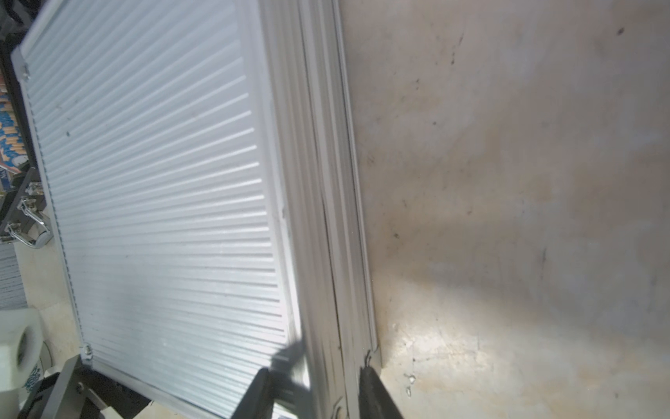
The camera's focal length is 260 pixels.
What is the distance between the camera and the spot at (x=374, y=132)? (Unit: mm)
123 mm
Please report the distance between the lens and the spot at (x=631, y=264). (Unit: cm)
9.0 cm
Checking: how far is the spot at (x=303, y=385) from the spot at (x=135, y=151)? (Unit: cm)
11.0 cm
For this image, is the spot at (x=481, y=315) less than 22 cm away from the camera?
Yes
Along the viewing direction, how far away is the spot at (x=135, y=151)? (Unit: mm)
109 mm
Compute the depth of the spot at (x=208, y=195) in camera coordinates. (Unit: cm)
9.2 cm
